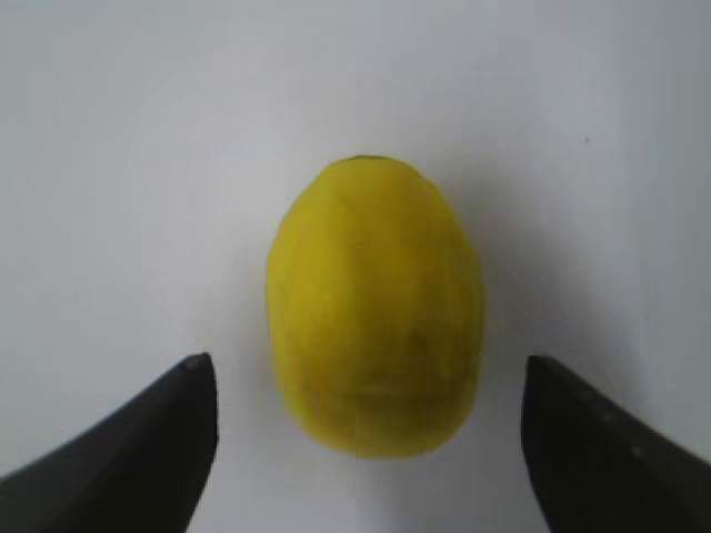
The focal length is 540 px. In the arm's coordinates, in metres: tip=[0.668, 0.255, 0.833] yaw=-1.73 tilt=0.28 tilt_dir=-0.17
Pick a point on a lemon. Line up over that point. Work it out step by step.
Lemon: pixel (376, 305)
Spot straight below the gripper: (367, 365)
Error right in the image ≈ 0.000 m
Error up in the image ≈ 0.023 m
Image right, in the arm's axes = (cos(yaw), sin(yaw)) = (cos(-1.73), sin(-1.73)) = (-0.159, -0.987)
Image up, in the arm's axes = (-sin(yaw), cos(yaw)) = (0.987, -0.159)
Move = error right * image right + error up * image up = 0.000 * (-0.159, -0.987) + 0.023 * (0.987, -0.159) = (0.023, -0.004) m
Target = tip + move = (0.668, 0.255) + (0.023, -0.004) = (0.691, 0.251) m
Length of the move = sqrt(0.023^2 + (-0.004)^2) = 0.023 m
Lined up already (within 0.02 m)? 0.023 >= 0.02, so no
